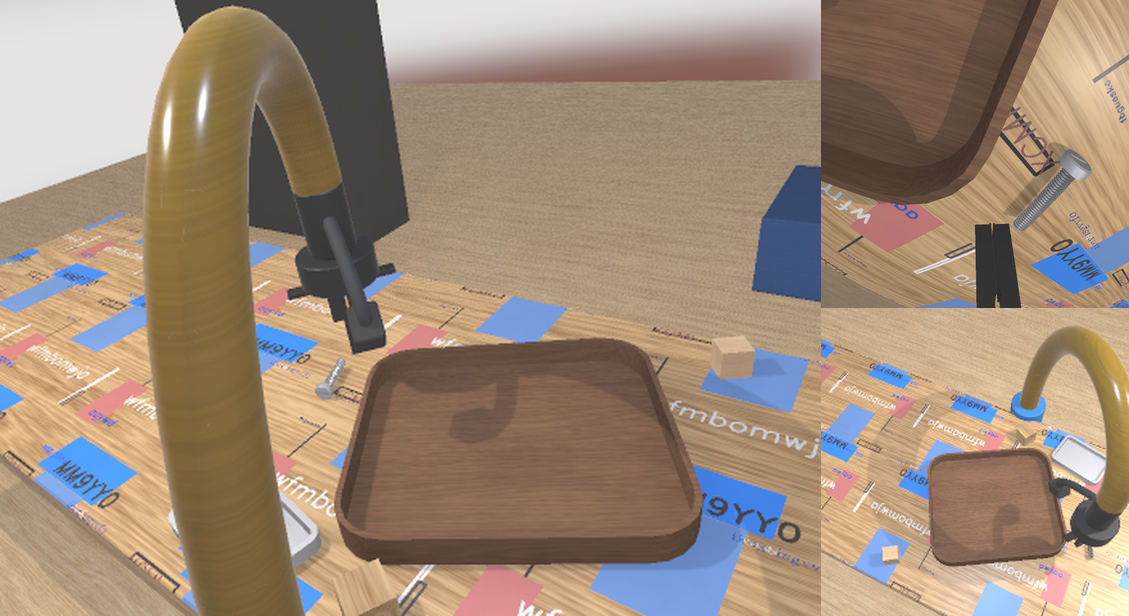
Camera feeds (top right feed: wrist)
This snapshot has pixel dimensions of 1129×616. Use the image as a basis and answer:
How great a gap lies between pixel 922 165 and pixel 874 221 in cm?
7.4

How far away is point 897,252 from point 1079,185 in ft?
0.520

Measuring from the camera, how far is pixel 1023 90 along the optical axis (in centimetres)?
10.9

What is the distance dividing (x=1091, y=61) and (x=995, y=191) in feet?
0.306

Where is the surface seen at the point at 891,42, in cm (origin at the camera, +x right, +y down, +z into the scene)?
(-3.8, -5.1, 9.3)

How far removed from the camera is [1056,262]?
0.629 feet

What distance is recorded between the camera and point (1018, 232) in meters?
0.166

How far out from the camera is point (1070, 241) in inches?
6.83

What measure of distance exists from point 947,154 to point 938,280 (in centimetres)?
15.5

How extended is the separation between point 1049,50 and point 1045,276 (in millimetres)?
206

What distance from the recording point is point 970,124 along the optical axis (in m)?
0.116

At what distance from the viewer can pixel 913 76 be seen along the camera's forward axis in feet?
0.336

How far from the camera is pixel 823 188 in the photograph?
0.484ft

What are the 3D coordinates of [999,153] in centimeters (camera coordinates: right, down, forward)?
(1.4, 0.0, 12.9)

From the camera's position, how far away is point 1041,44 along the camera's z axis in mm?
96

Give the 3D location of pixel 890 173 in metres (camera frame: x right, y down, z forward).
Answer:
(-0.047, 0.010, 0.123)

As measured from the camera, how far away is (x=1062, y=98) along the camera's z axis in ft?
0.361
